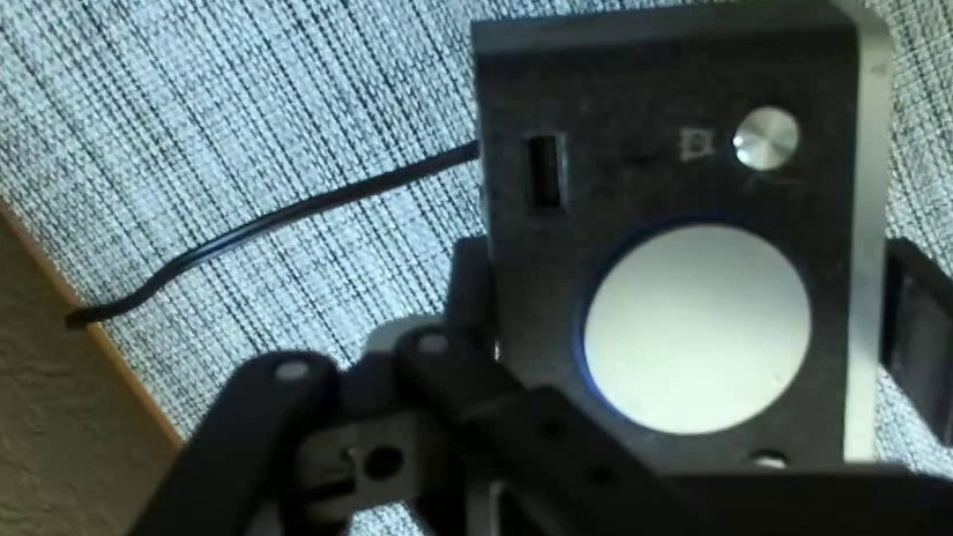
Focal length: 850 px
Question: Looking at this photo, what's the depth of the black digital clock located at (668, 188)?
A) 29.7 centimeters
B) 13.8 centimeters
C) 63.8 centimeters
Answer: B

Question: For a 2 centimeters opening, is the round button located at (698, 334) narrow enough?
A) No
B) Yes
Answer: A

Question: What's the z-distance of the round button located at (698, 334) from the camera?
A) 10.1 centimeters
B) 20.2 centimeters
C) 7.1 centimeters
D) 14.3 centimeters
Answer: D

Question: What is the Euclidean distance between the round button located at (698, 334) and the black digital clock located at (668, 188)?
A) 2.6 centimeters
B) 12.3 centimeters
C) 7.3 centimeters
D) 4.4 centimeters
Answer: A

